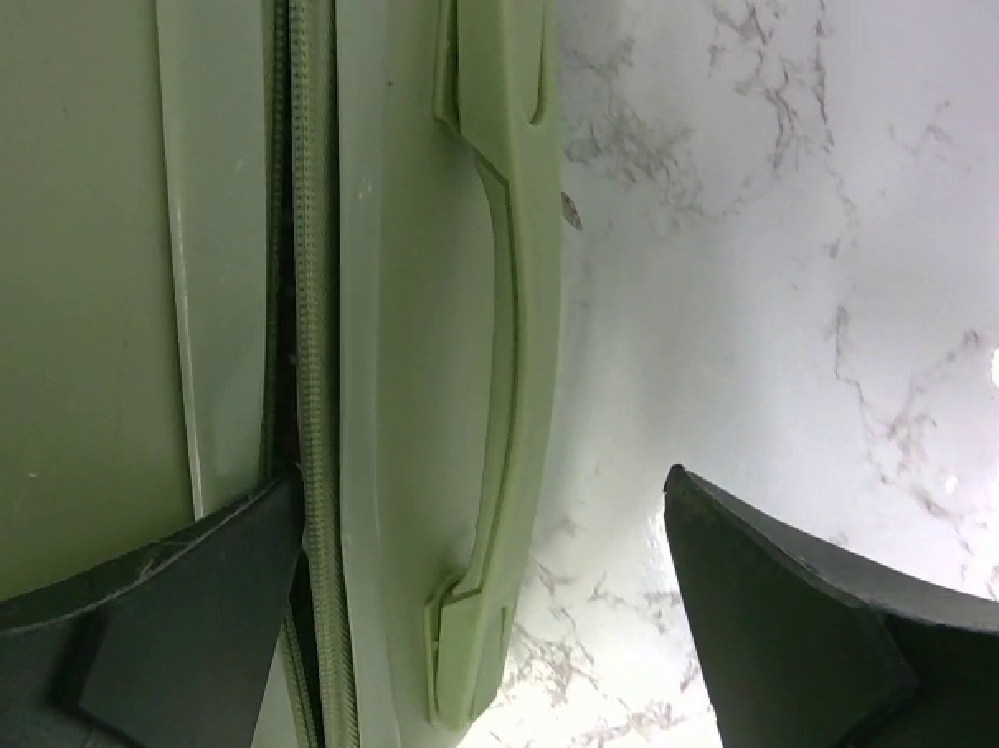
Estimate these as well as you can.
> How far ahead of your fingertips is the zipper track at x=314, y=108, counting only the way the gripper faces? (in cm)
3.1 cm.
> How far ahead of your fingertips is the green carry handle, counting only the way the gripper faces? (in cm)
4.8 cm.
> How far does the green carry handle sit to either side of the jaws? (in cm)
0.4 cm right.
> For alignment with the zipper track at x=314, y=108, is a rightward move of the end effector required? Return a boolean.
False
